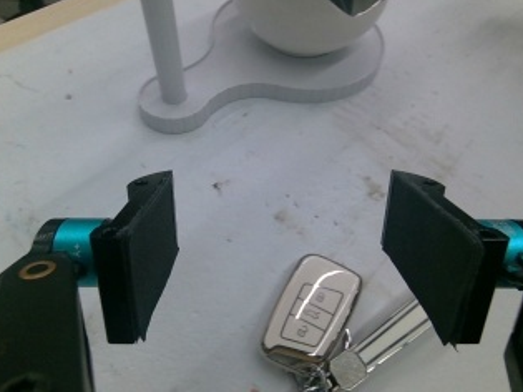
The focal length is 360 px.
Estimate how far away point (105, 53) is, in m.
0.331
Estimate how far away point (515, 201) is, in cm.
26.7
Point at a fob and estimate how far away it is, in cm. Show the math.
Position in the image: (316, 303)
Endpoints: (284, 367), (336, 263)
Span in pixels = √((336 - 284)² + (367 - 263)²) = 116 px
Actual span ≈ 6.4 cm
Depth = focal length · actual span / span in pixels = 360 · 6.4 / 116 = 19.9 cm
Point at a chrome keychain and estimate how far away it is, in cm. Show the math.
Position in the image: (331, 367)
Endpoints: (275, 306), (386, 360)
Span in pixels = √((386 - 275)² + (360 - 306)²) = 123 px
Actual span ≈ 6.3 cm
Depth = focal length · actual span / span in pixels = 360 · 6.3 / 123 = 18.4 cm
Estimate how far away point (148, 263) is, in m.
0.084
